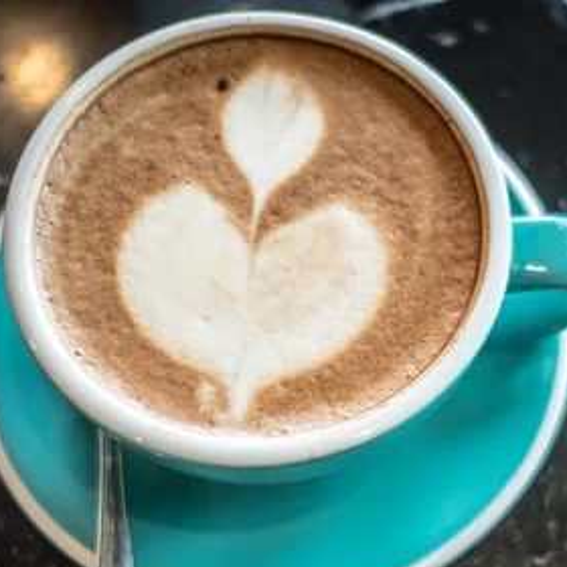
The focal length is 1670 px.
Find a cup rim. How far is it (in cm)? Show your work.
Pixel: (197, 438)
Edges: (11, 296), (509, 231)
Size in pixels = √((509 − 11)² + (296 − 231)²) = 502 px
Real size ≈ 11.1 cm
Distance from the camera = focal length × real size / size in pixels = 1670 × 11.1 / 502 = 36.9 cm
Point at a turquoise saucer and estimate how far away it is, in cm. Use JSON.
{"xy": [284, 519], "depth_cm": 40.3}
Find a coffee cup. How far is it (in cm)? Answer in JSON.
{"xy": [270, 244], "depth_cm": 38.4}
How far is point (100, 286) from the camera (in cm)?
37.7
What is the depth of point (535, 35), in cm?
47.4
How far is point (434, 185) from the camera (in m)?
0.39
